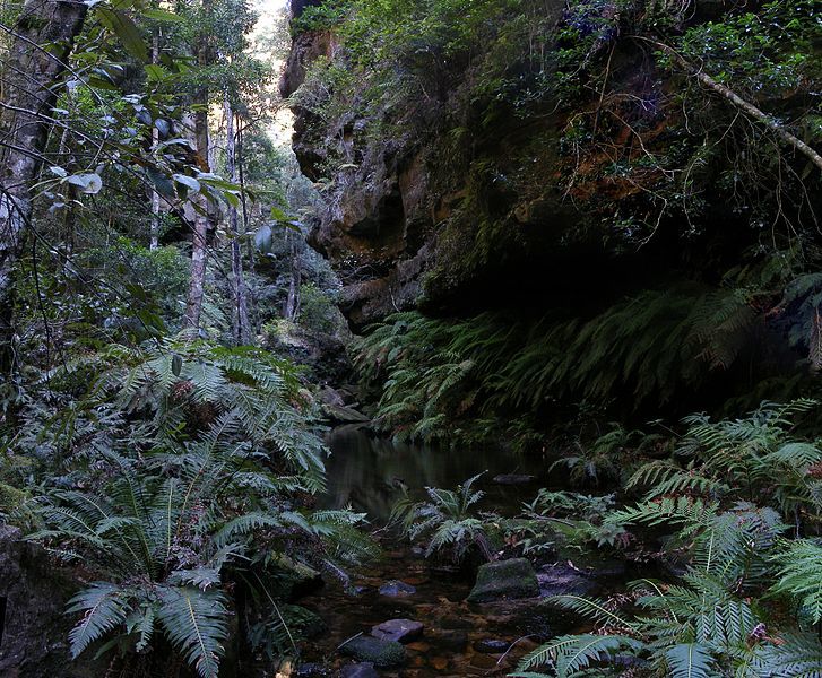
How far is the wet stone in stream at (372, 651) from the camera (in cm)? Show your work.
Endpoints: (340, 645), (404, 661)
Actual span ≈ 32.5 cm
Span in the image = sqrt((404 - 340)^2 + (661 - 645)^2) = 66 px
Focal length ≈ 550 px
Distance = focal length * actual span / span in the image = 550 * 32.5 / 66 = 270.8 cm
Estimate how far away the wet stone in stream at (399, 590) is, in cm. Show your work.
Endpoints: (378, 589), (415, 589)
Actual span ≈ 24.8 cm
Span in the image = 415 - 378 = 37 px
Distance = focal length * actual span / span in the image = 550 * 24.8 / 37 = 368.6 cm
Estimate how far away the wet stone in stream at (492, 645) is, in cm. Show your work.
Endpoints: (475, 644), (510, 647)
Actual span ≈ 18.2 cm
Span in the image = sqrt((510 - 475)^2 + (647 - 644)^2) = 35 px
Distance = focal length * actual span / span in the image = 550 * 18.2 / 35 = 286.0 cm
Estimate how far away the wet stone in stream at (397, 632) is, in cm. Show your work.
Endpoints: (373, 627), (422, 633)
Actual span ≈ 26.8 cm
Span in the image = sqrt((422 - 373)^2 + (633 - 627)^2) = 49 px
Distance = focal length * actual span / span in the image = 550 * 26.8 / 49 = 300.8 cm
